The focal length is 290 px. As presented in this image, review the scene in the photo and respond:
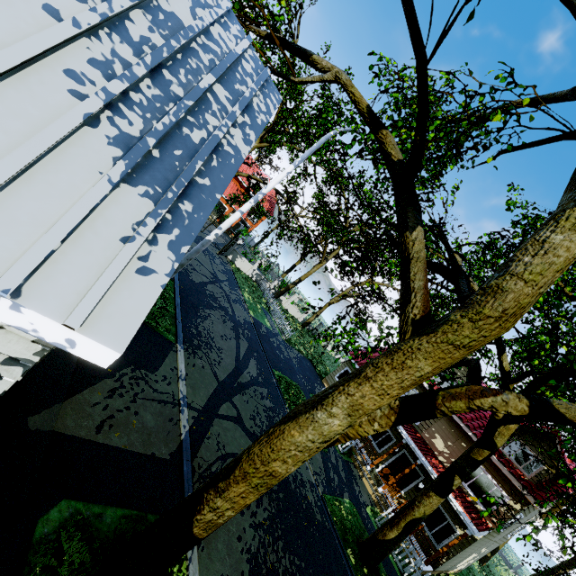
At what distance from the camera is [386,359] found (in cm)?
320

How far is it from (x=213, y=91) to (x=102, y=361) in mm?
3490

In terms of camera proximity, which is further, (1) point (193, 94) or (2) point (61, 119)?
(1) point (193, 94)

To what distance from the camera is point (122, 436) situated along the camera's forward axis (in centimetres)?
591

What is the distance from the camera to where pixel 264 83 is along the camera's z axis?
4641 mm

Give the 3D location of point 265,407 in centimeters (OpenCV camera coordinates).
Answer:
(-97, 522, 1261)

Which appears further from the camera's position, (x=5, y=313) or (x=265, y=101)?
(x=265, y=101)

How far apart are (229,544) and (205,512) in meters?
4.10

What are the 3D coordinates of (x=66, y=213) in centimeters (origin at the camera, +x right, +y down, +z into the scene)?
(-175, -59, 227)

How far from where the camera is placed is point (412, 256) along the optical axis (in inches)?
148

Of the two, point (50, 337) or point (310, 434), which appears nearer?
point (50, 337)

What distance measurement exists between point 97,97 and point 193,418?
25.9 ft

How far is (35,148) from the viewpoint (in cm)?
217

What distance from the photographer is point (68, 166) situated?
7.76ft

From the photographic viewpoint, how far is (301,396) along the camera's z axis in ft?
56.3

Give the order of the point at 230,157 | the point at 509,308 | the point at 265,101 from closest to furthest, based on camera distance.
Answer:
the point at 509,308
the point at 230,157
the point at 265,101

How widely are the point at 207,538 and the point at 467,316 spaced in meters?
6.80

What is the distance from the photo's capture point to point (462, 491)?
586 inches

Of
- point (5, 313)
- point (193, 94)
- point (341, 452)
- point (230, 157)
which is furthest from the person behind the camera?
point (341, 452)

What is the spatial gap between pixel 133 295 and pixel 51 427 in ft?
13.4

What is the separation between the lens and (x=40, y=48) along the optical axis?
226 centimetres

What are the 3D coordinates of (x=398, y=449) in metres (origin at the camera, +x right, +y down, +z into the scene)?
(6.75, 9.90, 17.64)

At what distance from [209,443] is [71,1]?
8.80 meters
